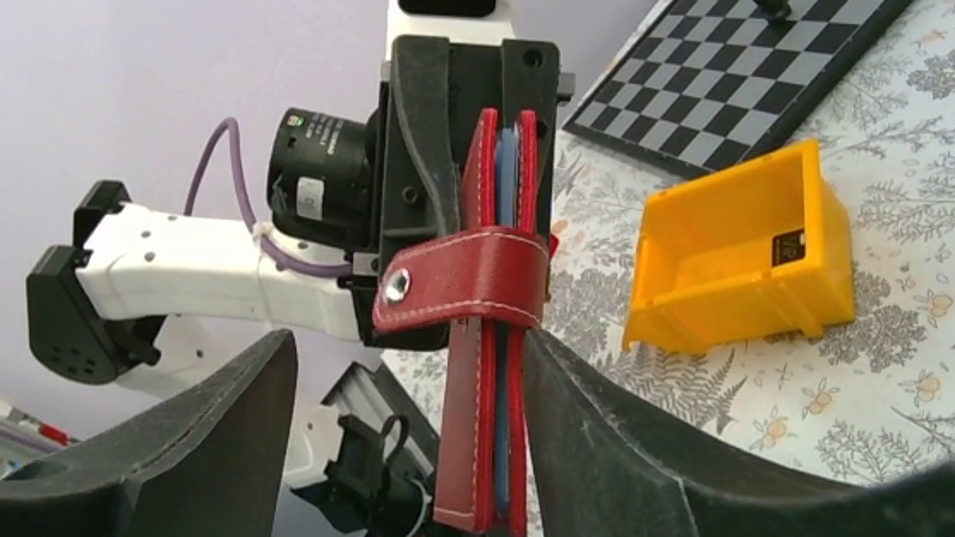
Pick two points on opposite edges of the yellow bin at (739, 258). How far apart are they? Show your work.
Physical span ≈ 13.2 cm
Edge pixels: (719, 172), (745, 340)
Apparent span = √((745 − 719)² + (340 − 172)²) = 170 px
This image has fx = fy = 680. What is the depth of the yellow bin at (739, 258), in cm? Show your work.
Distance = focal length × physical span ÷ apparent span = 680 × 13.2 ÷ 170 = 52.8 cm
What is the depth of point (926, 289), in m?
0.443
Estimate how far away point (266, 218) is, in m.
0.859
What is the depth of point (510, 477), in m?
0.147
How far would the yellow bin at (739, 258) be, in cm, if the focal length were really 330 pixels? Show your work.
Distance = focal length × physical span ÷ apparent span = 330 × 13.2 ÷ 170 = 25.6 cm
